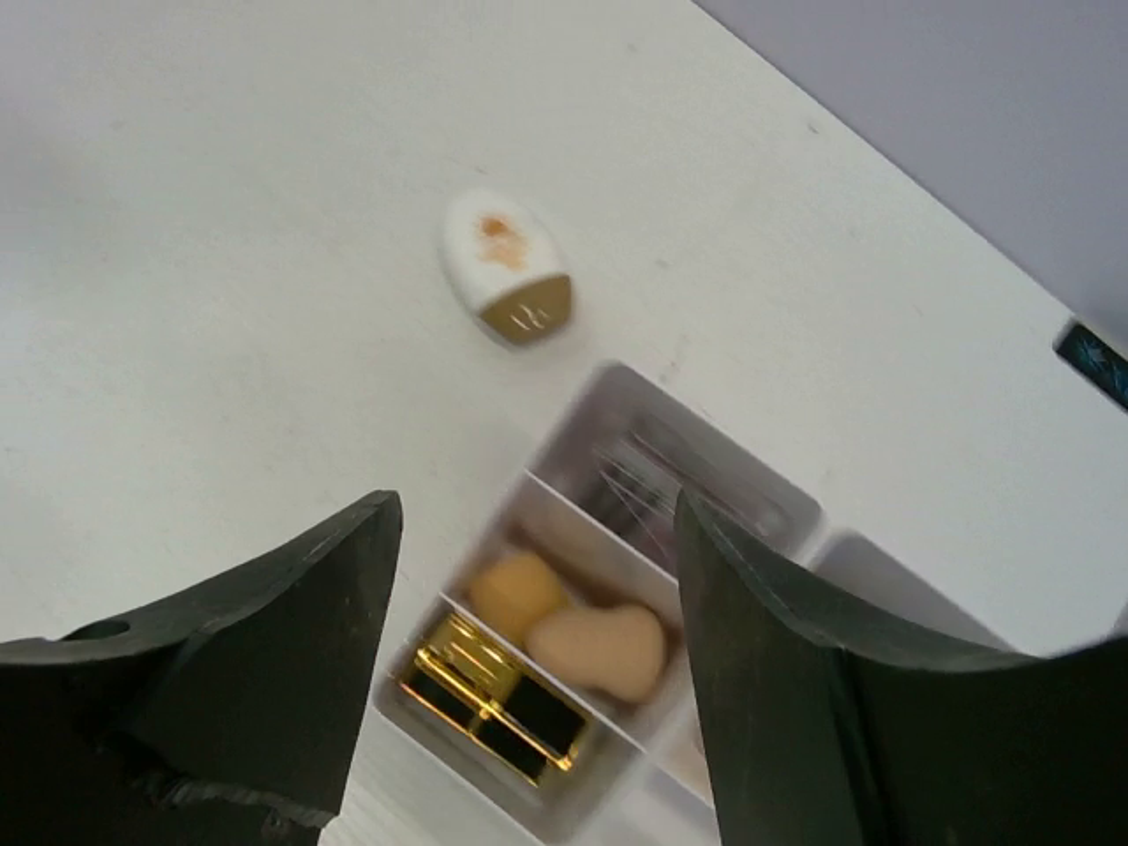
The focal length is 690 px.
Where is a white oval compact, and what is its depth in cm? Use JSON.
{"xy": [503, 259], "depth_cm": 37.6}
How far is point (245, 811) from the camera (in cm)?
8.1
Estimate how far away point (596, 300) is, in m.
0.400
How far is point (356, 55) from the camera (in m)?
0.431
